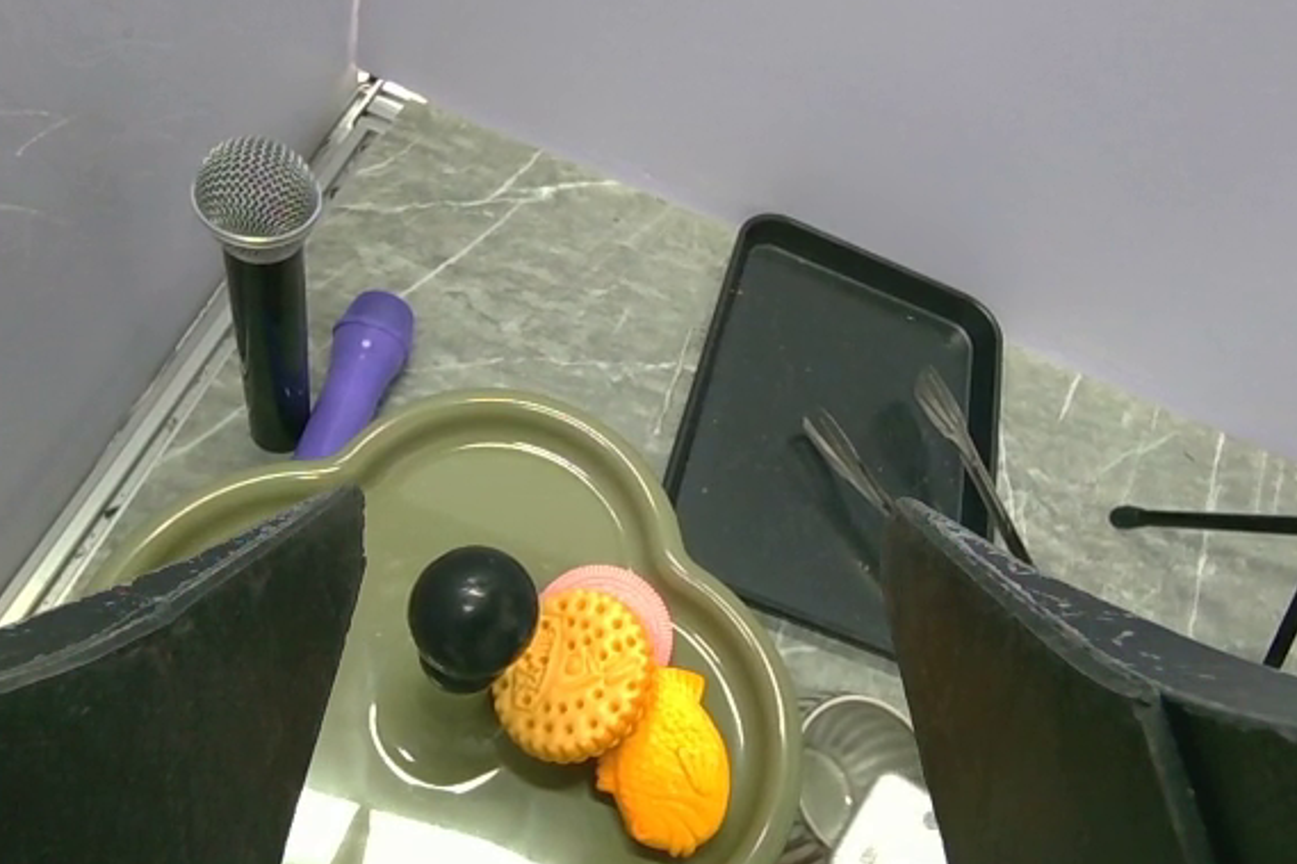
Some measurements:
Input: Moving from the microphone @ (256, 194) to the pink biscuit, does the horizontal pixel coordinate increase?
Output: Yes
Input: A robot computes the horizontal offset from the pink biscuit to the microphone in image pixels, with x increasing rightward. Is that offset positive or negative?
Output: Negative
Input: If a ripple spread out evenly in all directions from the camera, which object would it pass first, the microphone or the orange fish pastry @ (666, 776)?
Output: The orange fish pastry
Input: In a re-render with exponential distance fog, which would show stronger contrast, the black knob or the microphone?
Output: The black knob
